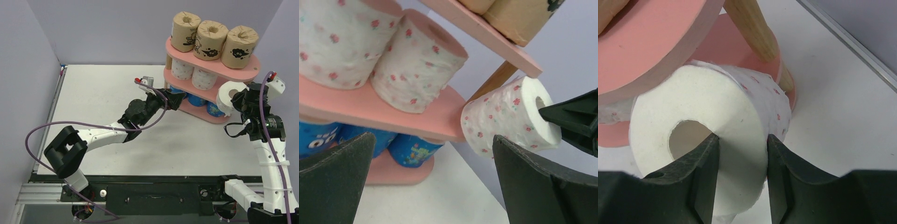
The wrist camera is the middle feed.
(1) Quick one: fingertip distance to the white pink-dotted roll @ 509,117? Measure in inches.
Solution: About 6.3 inches straight-line.
